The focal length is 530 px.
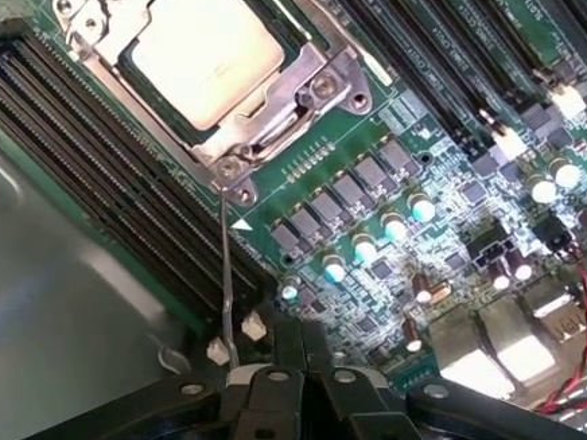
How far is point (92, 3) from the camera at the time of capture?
17.4 centimetres

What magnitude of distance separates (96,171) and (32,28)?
0.057 meters

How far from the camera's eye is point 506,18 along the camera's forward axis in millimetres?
168

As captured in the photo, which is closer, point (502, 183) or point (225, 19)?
point (225, 19)

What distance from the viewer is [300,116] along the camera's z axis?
0.617ft

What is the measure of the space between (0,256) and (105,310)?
0.046 m

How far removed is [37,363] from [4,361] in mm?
11

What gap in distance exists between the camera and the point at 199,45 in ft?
0.571

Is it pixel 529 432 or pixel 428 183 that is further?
pixel 428 183

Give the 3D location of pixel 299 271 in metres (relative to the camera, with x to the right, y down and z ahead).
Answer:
(0.002, 0.021, 0.217)

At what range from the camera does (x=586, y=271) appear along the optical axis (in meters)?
0.196

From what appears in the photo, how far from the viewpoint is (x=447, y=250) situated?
20.9 cm

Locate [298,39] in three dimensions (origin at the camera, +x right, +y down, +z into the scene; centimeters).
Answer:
(0.2, -6.1, 17.6)

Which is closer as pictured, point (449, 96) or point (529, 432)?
point (529, 432)

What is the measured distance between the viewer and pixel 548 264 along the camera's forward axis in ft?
0.679

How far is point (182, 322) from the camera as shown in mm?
233

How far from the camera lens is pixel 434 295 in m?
0.213

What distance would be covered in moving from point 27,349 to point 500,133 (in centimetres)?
16.9

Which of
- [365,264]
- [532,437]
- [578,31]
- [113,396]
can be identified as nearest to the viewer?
[532,437]

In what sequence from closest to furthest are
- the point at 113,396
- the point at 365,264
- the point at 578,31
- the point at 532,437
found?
the point at 532,437 → the point at 578,31 → the point at 113,396 → the point at 365,264

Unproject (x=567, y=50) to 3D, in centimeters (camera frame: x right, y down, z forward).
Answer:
(8.9, -5.5, 17.5)

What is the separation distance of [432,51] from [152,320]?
15.4 cm

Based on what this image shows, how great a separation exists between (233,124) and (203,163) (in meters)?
0.019
